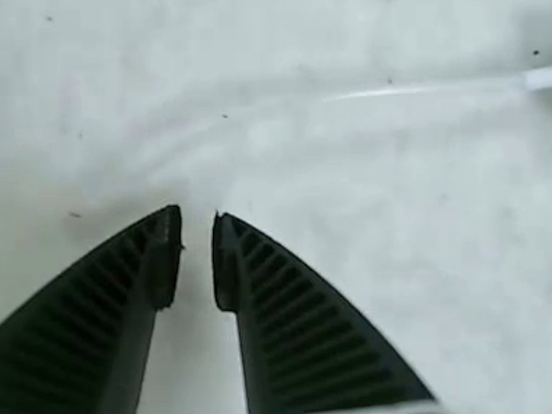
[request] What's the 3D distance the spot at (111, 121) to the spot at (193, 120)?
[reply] Looks like 0.8 inches.
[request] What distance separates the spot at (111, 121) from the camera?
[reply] The depth is 5.7 inches.
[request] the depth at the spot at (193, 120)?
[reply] It's roughly 5.7 inches from the lens.
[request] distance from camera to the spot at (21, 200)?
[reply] Approximately 5.6 inches.
